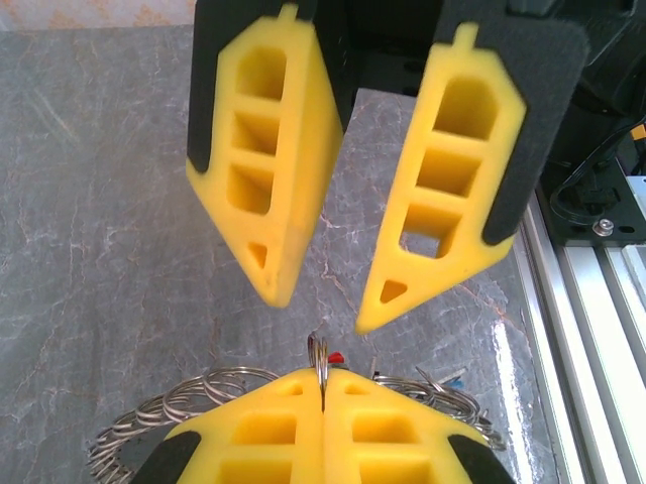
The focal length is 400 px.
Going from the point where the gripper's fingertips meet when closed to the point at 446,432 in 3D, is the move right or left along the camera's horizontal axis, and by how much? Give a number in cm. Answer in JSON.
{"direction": "right", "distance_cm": 2.0}

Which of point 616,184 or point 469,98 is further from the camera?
point 616,184

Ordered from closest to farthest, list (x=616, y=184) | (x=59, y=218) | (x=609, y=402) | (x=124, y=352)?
(x=609, y=402) < (x=124, y=352) < (x=616, y=184) < (x=59, y=218)

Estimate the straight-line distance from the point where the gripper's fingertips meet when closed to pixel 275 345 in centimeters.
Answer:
19.1

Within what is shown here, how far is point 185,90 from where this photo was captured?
454mm

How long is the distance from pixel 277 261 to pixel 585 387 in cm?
25.6

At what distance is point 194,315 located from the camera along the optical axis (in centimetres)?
29.5

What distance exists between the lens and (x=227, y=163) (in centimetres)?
8.7

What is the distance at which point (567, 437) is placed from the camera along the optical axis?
235 millimetres

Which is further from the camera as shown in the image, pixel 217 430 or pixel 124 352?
pixel 124 352

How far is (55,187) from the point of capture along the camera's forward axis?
0.381m

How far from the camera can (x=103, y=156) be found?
400mm

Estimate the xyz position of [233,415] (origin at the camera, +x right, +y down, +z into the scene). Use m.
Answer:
(-0.015, 0.031, 0.070)

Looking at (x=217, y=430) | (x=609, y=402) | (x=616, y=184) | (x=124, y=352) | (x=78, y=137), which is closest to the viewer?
(x=217, y=430)

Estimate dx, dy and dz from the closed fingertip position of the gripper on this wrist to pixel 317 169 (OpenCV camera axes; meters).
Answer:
(-0.001, -0.054, 0.009)

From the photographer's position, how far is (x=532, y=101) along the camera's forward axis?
0.070 metres

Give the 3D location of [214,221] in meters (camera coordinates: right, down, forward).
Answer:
(-0.024, -0.005, 0.091)

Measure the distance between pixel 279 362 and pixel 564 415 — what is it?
0.182 metres

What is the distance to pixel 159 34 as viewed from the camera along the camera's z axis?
0.529 m

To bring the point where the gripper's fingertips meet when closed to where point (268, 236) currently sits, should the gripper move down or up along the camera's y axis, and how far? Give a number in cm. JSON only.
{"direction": "up", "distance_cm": 3.6}

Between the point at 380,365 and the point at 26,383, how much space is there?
0.807 ft

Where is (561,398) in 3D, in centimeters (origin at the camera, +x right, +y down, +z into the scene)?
(15.3, 9.8, 24.7)

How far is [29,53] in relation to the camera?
20.64 inches

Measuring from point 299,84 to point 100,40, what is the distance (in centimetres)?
58.9

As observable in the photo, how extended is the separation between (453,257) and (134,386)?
26.1 centimetres

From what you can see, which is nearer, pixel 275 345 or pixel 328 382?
pixel 328 382

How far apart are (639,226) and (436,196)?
0.317 meters
